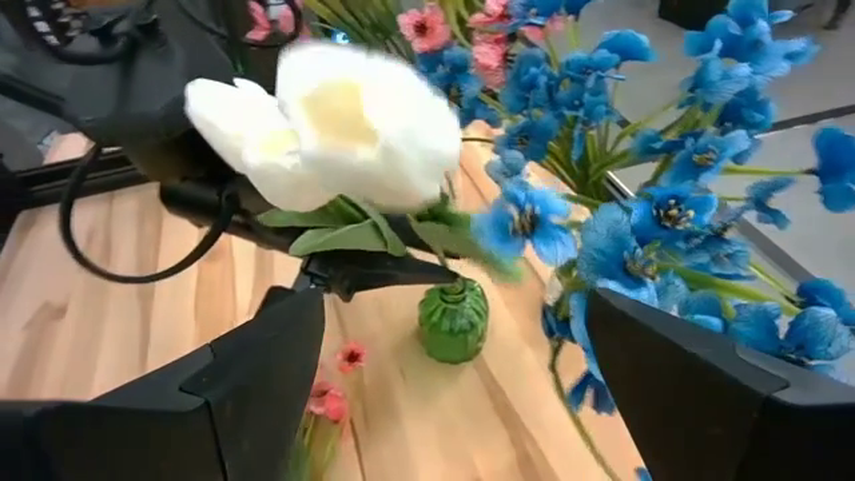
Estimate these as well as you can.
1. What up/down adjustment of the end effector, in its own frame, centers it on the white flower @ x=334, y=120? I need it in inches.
1.5 up
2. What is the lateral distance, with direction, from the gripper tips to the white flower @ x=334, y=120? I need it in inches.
1.7 to the left
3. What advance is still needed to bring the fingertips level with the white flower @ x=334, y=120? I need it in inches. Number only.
2.6
